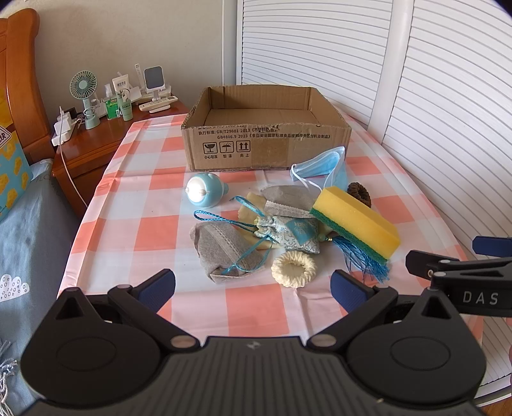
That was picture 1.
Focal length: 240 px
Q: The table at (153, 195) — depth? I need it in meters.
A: 0.331 meters
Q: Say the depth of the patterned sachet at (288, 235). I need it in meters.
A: 0.252 meters
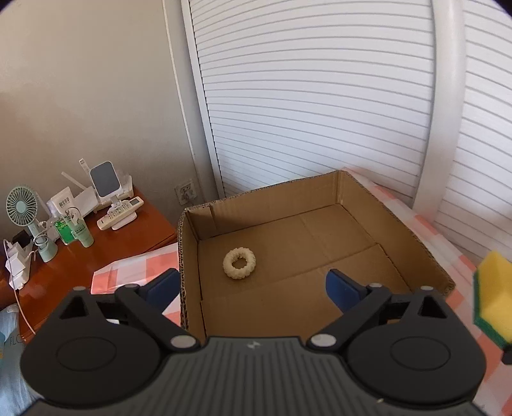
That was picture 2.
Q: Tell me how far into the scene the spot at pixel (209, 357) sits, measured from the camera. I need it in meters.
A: 0.053 meters
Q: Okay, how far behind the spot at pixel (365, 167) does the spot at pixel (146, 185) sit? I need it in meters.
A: 0.362 meters
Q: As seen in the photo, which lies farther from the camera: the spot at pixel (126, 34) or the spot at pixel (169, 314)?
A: the spot at pixel (126, 34)
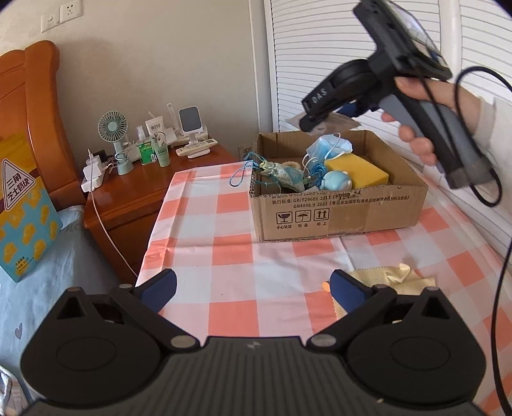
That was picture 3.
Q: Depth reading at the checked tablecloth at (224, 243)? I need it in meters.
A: 0.338 meters
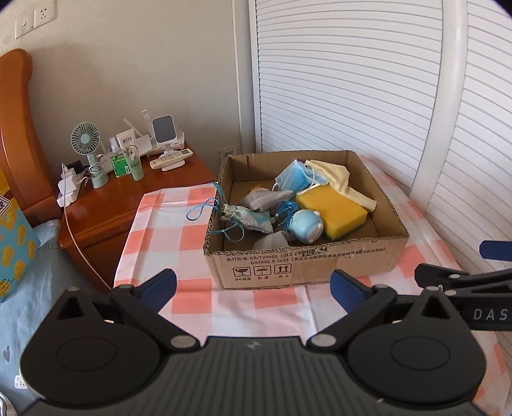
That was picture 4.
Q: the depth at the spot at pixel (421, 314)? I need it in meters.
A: 0.063 meters
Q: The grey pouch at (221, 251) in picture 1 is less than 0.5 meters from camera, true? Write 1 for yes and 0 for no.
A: 1
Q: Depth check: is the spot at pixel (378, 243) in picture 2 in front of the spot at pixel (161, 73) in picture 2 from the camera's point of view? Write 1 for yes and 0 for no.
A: 1
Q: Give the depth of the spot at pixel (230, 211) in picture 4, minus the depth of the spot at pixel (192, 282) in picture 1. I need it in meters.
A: 0.093 meters
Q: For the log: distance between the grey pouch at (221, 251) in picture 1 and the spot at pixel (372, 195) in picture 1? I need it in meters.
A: 0.245 meters
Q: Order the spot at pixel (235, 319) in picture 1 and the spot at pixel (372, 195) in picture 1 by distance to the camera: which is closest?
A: the spot at pixel (235, 319) in picture 1
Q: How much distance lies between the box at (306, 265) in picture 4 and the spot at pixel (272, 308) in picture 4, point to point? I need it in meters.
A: 0.071 meters
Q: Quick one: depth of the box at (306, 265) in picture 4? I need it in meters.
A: 0.274 meters
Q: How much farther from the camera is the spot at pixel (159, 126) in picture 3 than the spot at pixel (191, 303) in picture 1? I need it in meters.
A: 0.404 meters
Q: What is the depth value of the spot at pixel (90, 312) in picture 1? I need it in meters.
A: 0.063 meters
